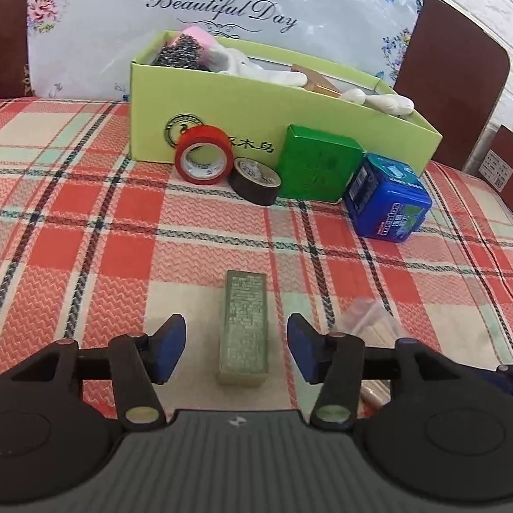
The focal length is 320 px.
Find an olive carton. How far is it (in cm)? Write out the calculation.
Location: (244, 326)
Endpoints: (222, 327), (268, 329)
Apparent size = sqrt((268 - 222)**2 + (329 - 327)**2) = 46 px
Physical size ~ 2.2 cm
Distance from the camera = focal length * physical size / apparent size = 320 * 2.2 / 46 = 15.3 cm
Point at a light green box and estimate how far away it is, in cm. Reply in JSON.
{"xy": [276, 122], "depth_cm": 23.8}
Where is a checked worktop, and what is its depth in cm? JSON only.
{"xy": [24, 226], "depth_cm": 18.8}
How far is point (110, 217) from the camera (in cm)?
21.1
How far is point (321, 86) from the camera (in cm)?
26.2
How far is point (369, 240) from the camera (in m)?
0.255
